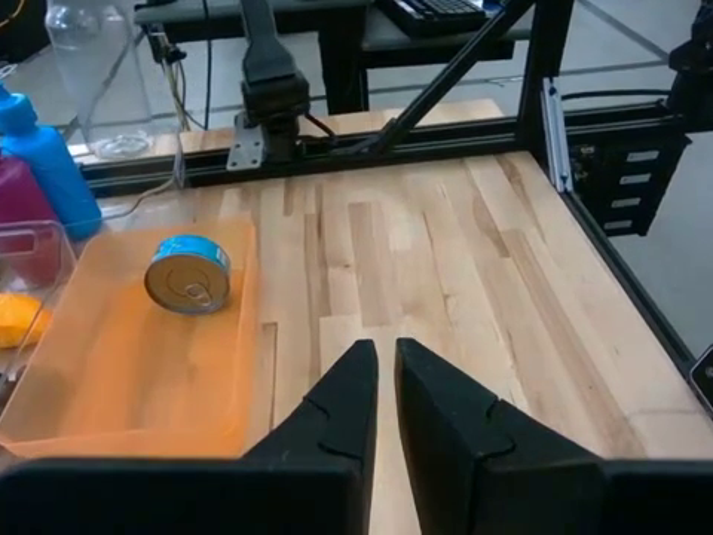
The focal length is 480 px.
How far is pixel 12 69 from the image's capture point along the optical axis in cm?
364.4

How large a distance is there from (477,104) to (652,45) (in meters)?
3.072

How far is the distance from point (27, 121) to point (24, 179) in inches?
2.88

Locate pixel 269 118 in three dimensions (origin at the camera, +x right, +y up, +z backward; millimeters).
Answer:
(-120, 205, -658)

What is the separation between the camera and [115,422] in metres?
0.426

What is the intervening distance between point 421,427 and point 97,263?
526 millimetres

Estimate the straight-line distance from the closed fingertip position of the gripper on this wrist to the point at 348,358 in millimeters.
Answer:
18

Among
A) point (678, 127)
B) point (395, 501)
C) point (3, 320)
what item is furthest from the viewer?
point (678, 127)

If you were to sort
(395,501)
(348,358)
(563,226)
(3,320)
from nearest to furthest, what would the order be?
1. (348,358)
2. (395,501)
3. (3,320)
4. (563,226)

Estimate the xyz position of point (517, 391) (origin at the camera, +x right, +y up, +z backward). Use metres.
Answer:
(0.141, -0.109, -0.425)

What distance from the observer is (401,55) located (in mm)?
934

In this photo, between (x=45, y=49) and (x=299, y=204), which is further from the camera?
(x=45, y=49)

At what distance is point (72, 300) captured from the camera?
46.8cm

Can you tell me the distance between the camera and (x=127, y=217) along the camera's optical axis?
660 mm

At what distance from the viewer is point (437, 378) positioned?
0.084m

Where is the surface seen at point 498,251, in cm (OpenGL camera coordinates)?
(16.3, 1.8, -55.9)

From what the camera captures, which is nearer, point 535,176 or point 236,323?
point 236,323

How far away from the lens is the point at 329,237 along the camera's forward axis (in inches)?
23.66

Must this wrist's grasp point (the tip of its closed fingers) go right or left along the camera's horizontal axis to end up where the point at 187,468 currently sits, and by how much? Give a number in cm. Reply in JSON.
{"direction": "left", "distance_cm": 1.9}

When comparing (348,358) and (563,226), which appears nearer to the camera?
(348,358)

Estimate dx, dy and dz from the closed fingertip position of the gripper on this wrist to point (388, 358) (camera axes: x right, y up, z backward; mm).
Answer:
(23, -67, -350)

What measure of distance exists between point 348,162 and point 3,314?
0.461 meters

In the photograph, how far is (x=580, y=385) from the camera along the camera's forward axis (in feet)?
1.392

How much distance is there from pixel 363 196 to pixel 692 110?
49.4 centimetres

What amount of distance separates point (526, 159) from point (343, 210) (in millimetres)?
279

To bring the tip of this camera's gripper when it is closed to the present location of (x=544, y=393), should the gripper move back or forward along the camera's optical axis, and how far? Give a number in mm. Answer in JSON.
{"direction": "forward", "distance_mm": 312}

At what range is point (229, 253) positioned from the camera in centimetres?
53.8
